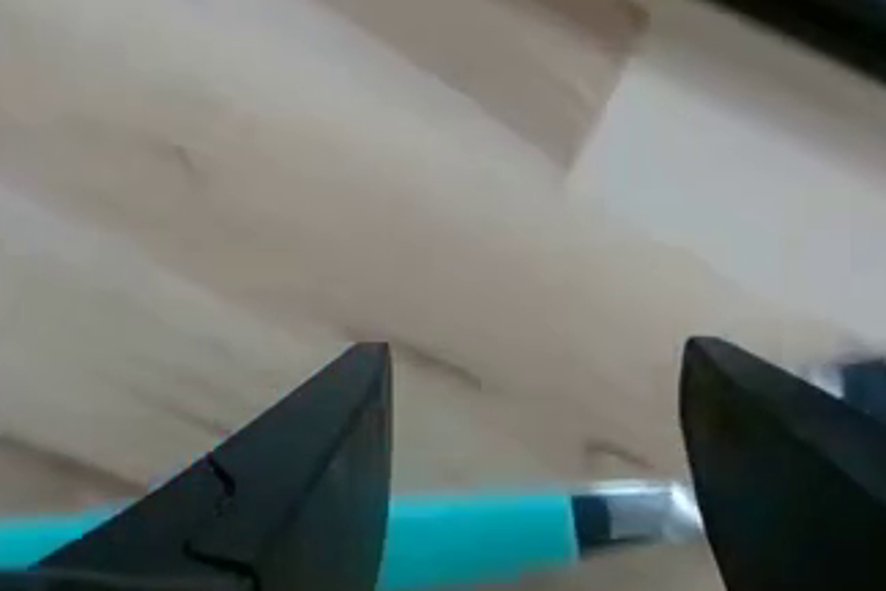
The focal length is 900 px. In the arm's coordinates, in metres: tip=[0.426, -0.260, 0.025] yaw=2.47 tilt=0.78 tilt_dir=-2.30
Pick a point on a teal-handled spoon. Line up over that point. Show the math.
Teal-handled spoon: at (477, 534)
Where the gripper would land: (527, 441)
Gap right in the image: about -0.009 m
Gap up in the image: about -0.015 m
Image right, in the arm's axes = (cos(yaw), sin(yaw)) = (cos(2.47), sin(2.47)) = (-0.783, 0.622)
Image up, in the arm's axes = (-sin(yaw), cos(yaw)) = (-0.622, -0.783)
Move = gap right * image right + gap up * image up = -0.009 * (-0.783, 0.622) + (-0.015) * (-0.622, -0.783) = (0.016, 0.006) m
New position = tip + move = (0.426, -0.260) + (0.016, 0.006) = (0.442, -0.254) m
Length of the move = sqrt(0.016^2 + 0.006^2) = 0.017 m
Lined up already (within 0.02 m)? 0.017 < 0.02, so yes
